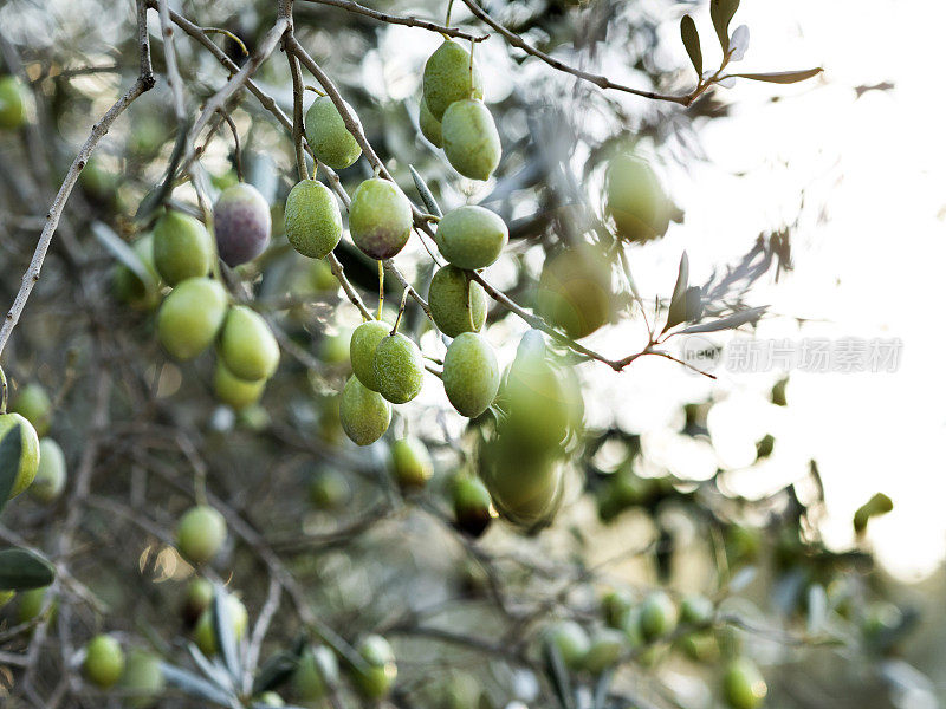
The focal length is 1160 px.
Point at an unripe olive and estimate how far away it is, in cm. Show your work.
Location: (576, 291)
Endpoints: (572, 338), (580, 246)
Apparent size = √((580 − 572)² + (338 − 246)²) = 92 px
Real size ≈ 2.2 cm
Distance = focal length × real size ÷ apparent size = 1160 × 2.2 ÷ 92 = 27.7 cm
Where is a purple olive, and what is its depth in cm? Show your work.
Location: (241, 223)
Endpoints: (238, 265), (244, 182)
Apparent size = √((244 − 238)² + (265 − 182)²) = 83 px
Real size ≈ 2.1 cm
Distance = focal length × real size ÷ apparent size = 1160 × 2.1 ÷ 83 = 29.3 cm
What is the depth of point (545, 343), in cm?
24.6
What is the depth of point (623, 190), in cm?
30.9
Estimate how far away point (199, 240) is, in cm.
32.5
